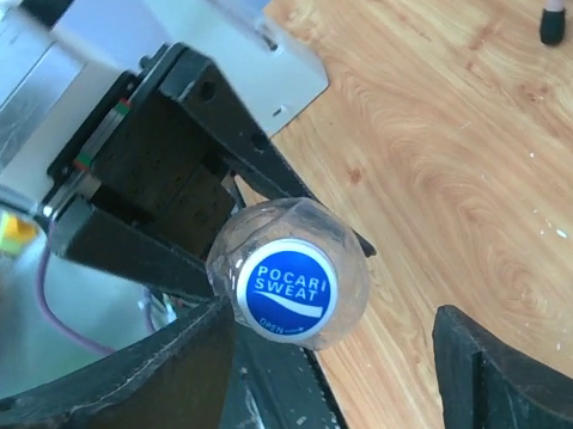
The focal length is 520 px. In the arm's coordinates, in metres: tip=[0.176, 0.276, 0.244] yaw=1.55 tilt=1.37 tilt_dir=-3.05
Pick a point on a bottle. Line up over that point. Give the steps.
Bottle: at (285, 262)
Spot straight below the gripper: (532, 414)
Offset right in the picture ≈ -0.006 m
Offset up in the picture ≈ 0.011 m
Picture right, in the arm's axes = (cos(yaw), sin(yaw)) = (cos(1.55), sin(1.55)) = (0.021, 1.000)
Picture up, in the arm's axes = (-sin(yaw), cos(yaw)) = (-1.000, 0.021)
Move = offset right * picture right + offset up * picture up = -0.006 * (0.021, 1.000) + 0.011 * (-1.000, 0.021) = (-0.011, -0.006) m
New position = tip + move = (0.176, 0.276) + (-0.011, -0.006) = (0.165, 0.270) m
Distance to move = sqrt((-0.011)^2 + (-0.006)^2) = 0.013 m
Lined up already (within 0.02 m)? 0.013 < 0.02, so yes
